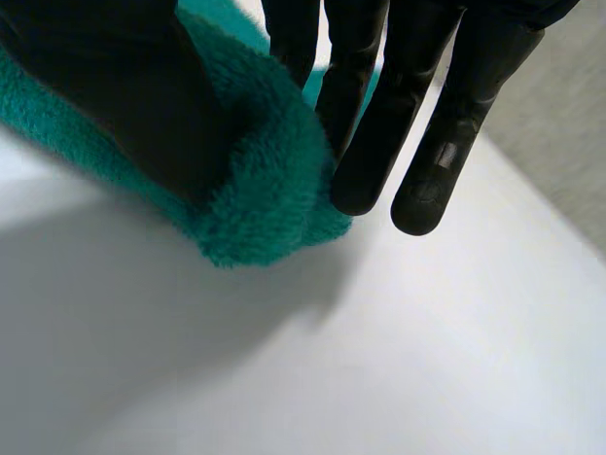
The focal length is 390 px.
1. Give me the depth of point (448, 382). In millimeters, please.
Maybe 184 mm.
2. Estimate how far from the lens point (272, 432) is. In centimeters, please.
I'd say 12.6 cm.
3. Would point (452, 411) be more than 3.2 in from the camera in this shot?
Yep
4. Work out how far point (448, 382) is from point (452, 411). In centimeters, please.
That's roughly 1.3 cm.
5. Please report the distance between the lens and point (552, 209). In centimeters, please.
It's about 56.0 cm away.
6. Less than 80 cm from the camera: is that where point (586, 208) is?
Yep
